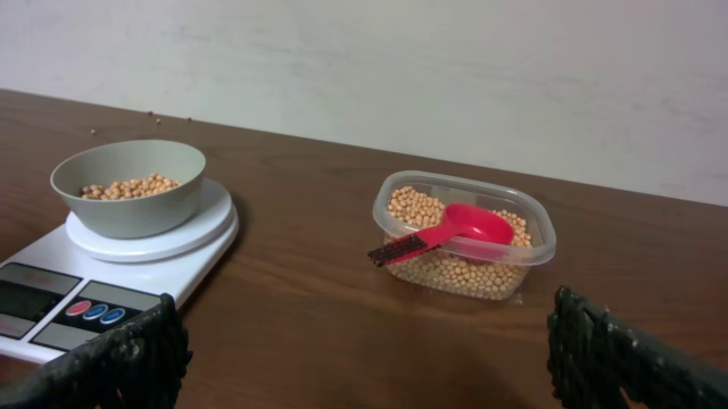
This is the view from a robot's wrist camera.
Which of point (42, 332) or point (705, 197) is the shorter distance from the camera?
Point (42, 332).

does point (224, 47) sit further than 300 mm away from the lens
Yes.

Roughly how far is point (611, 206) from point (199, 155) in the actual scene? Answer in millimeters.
535 mm.

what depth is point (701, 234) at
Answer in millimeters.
465 mm.

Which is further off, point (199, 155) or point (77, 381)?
Point (199, 155).

